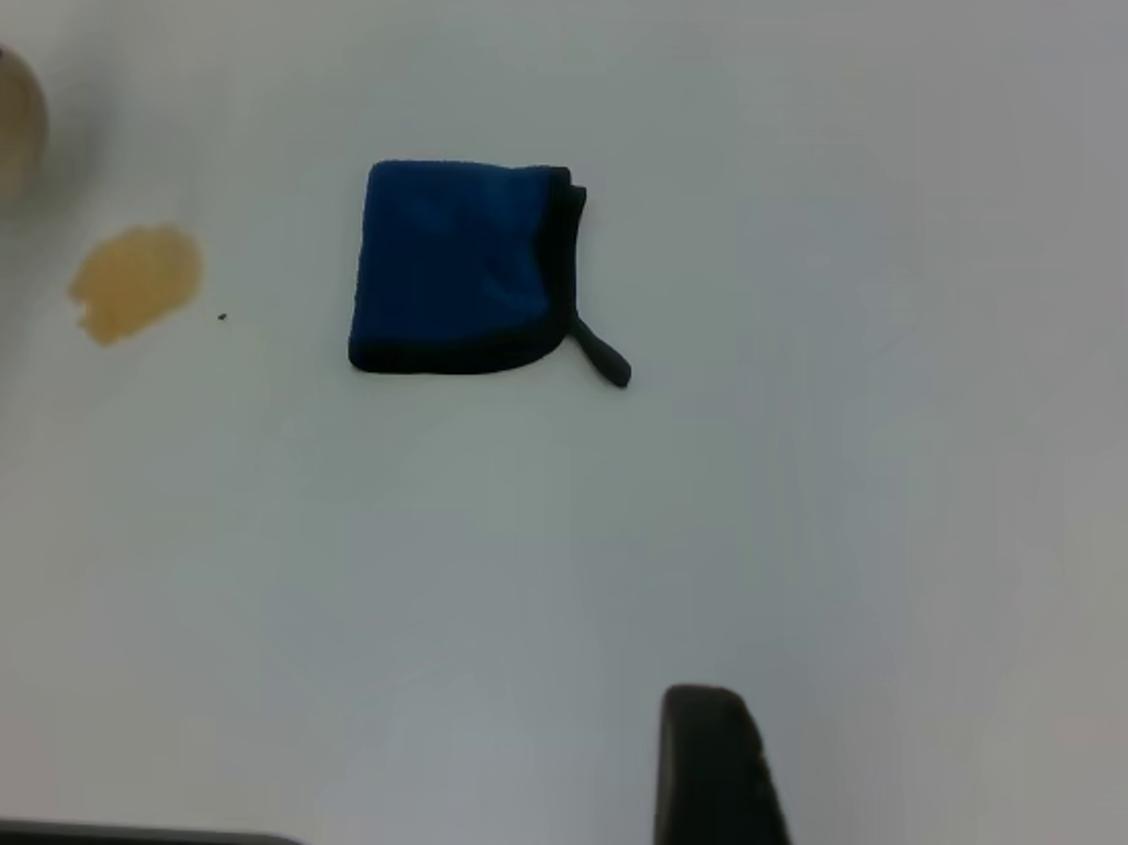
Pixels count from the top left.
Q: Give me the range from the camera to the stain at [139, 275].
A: The depth is 61.0 centimetres.
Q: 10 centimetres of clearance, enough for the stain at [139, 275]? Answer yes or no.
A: yes
